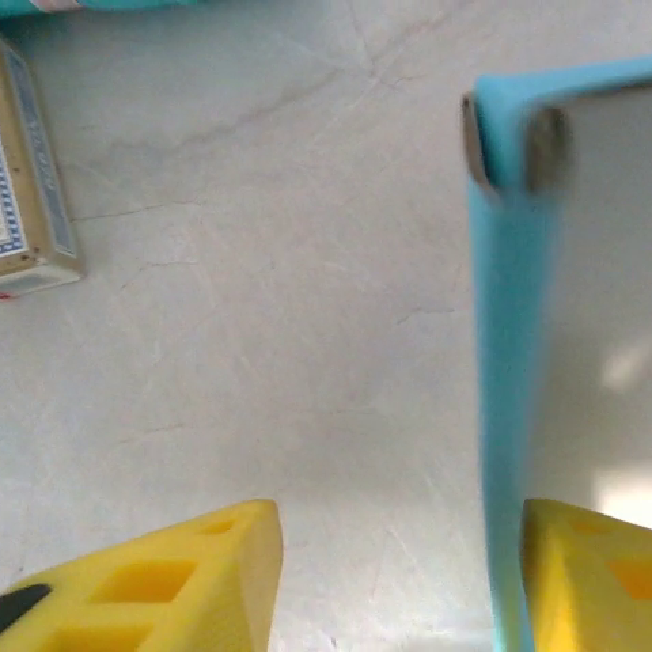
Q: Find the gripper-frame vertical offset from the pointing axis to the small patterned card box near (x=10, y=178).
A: Up 2.0 in.
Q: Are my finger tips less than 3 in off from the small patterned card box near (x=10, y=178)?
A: No.
